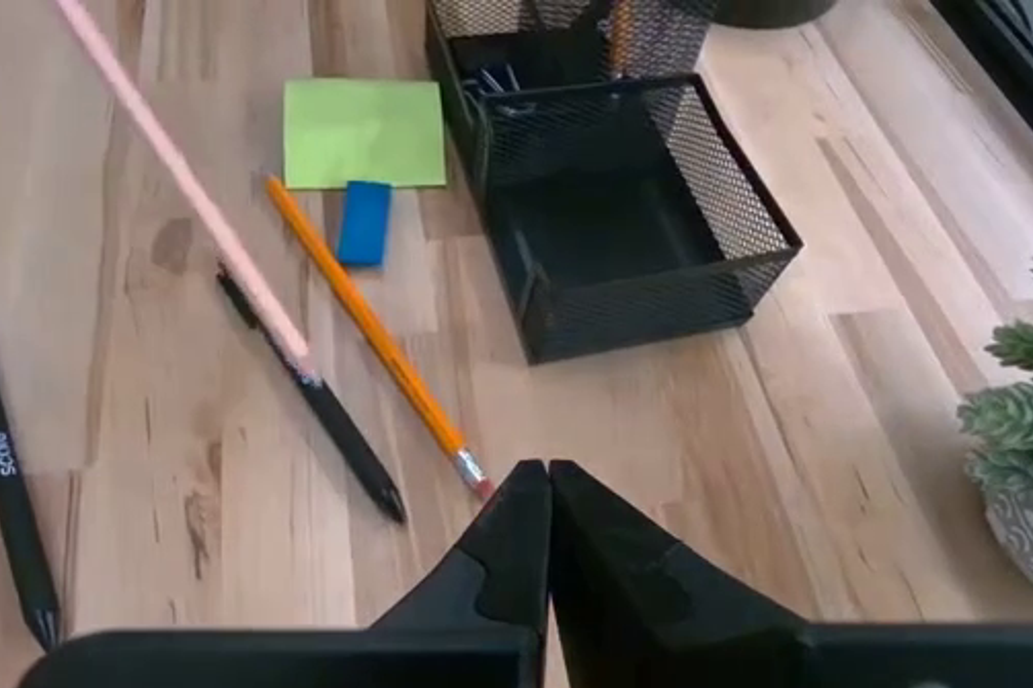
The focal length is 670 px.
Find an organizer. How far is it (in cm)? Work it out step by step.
Pixel: (639, 233)
Edges: (478, 199), (719, 117)
Size in pixels = √((719 - 478)² + (199 - 117)²) = 255 px
True size ≈ 11.1 cm
Distance from the camera = focal length × true size / size in pixels = 670 × 11.1 / 255 = 29.2 cm
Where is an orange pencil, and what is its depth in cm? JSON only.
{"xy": [393, 360], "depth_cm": 26.7}
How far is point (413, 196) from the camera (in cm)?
31.7
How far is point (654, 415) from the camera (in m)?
0.272
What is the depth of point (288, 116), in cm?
31.3
